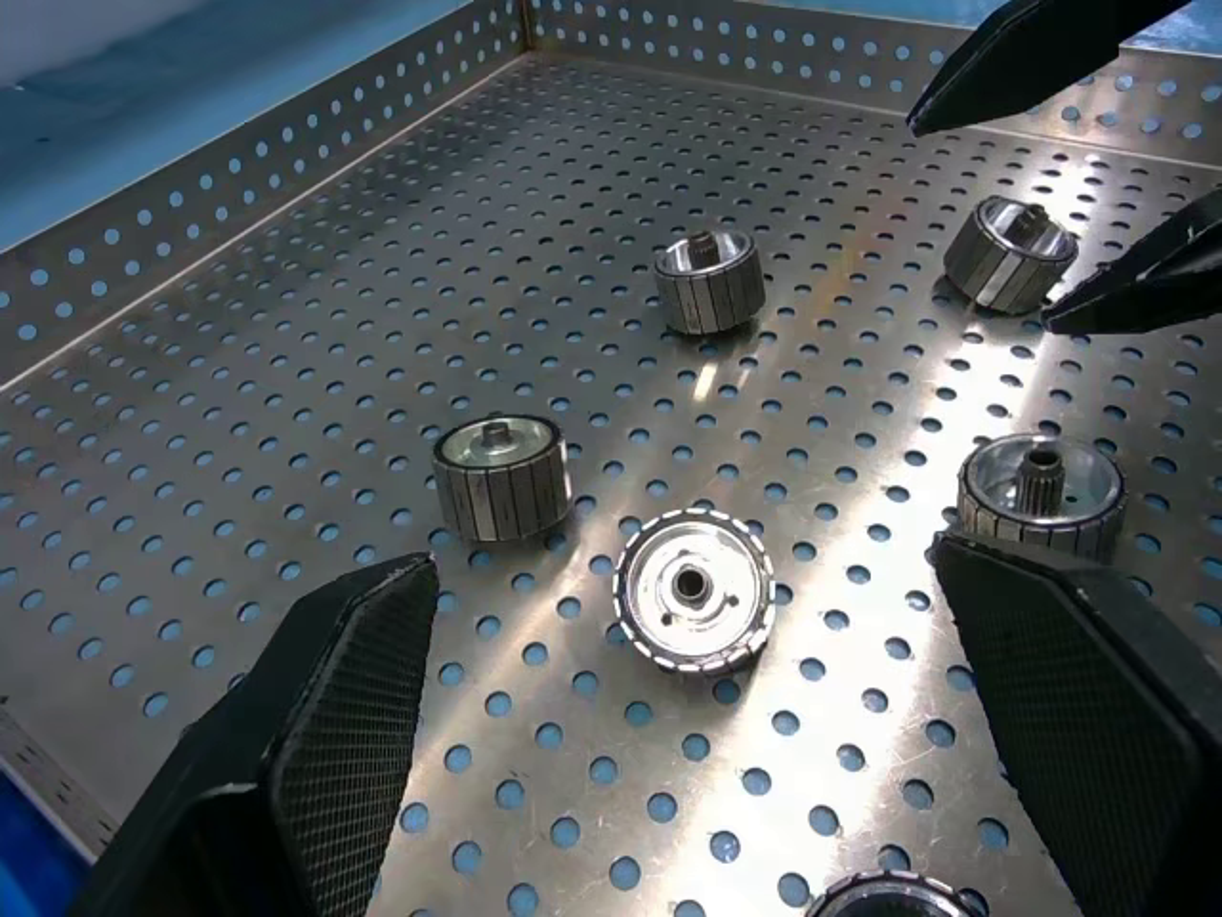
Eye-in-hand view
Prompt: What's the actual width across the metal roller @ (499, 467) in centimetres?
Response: I'd put it at 3.8 cm.

